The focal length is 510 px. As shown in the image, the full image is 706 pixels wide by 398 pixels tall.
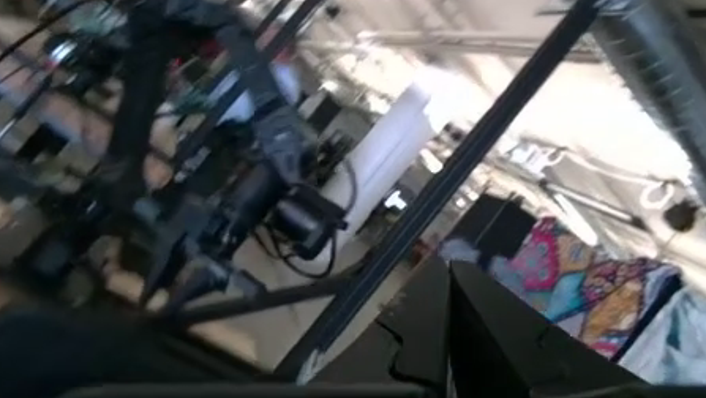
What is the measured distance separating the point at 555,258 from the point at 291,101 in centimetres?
249.0

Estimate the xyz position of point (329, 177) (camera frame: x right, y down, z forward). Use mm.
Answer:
(-30, -29, 697)

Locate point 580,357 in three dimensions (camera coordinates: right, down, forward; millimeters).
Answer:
(28, 20, 61)

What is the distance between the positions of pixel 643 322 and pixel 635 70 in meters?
1.50

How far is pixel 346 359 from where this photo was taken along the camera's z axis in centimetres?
6.4

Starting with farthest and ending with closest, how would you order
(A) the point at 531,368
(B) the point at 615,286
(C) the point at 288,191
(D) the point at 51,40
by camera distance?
(B) the point at 615,286 → (D) the point at 51,40 → (C) the point at 288,191 → (A) the point at 531,368

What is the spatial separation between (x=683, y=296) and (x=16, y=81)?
247.5 centimetres

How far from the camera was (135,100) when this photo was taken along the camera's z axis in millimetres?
699

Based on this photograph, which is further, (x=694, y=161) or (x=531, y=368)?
(x=694, y=161)

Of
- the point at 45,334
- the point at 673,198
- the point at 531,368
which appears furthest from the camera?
the point at 673,198

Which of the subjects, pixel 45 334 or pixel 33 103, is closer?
pixel 45 334

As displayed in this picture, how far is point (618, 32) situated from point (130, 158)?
8.777ft

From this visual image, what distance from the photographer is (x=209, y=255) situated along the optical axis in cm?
67.5

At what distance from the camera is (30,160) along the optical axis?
2862 mm

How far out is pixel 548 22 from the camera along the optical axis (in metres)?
3.43

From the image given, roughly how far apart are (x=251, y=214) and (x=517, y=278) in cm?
265.2

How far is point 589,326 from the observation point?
220.2 cm

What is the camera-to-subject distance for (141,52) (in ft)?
2.31

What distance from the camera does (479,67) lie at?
4.46 meters

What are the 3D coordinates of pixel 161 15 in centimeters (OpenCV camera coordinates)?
(-24.9, -24.2, 69.9)

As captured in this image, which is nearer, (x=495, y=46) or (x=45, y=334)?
(x=45, y=334)

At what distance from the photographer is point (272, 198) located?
2.218 feet

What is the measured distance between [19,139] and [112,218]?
2533 millimetres
